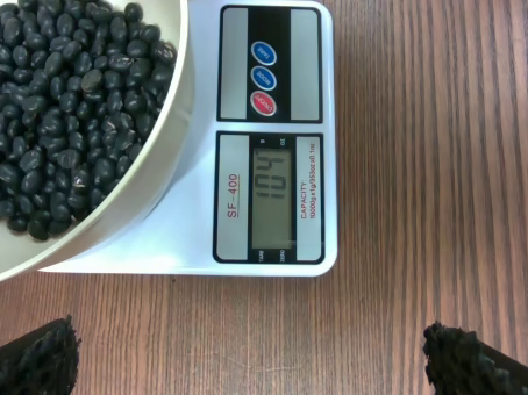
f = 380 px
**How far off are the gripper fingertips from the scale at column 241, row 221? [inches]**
Approximately 4.0 in

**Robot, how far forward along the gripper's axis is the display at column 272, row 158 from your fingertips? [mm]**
Approximately 117 mm

